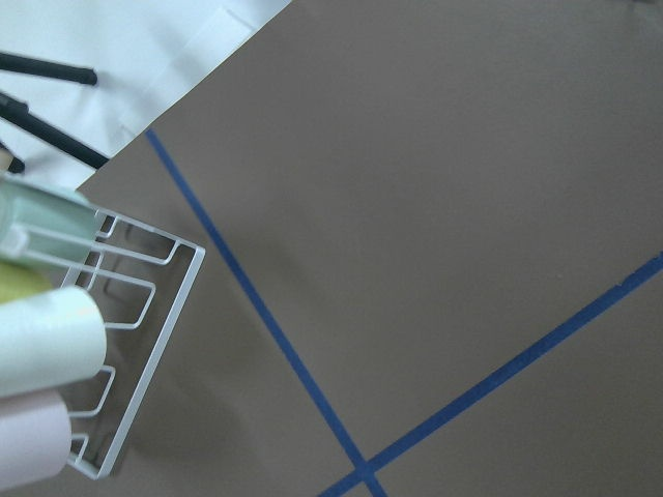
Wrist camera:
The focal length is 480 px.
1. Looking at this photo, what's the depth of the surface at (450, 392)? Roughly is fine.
378 millimeters
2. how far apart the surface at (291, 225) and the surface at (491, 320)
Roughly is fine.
188 millimeters
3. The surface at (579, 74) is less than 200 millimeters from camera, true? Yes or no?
no
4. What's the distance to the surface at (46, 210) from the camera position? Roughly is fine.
349 millimeters
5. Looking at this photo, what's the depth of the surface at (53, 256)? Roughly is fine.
360 millimeters
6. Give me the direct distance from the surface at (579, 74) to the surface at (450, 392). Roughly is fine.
290 millimeters
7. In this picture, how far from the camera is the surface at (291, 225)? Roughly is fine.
433 millimeters
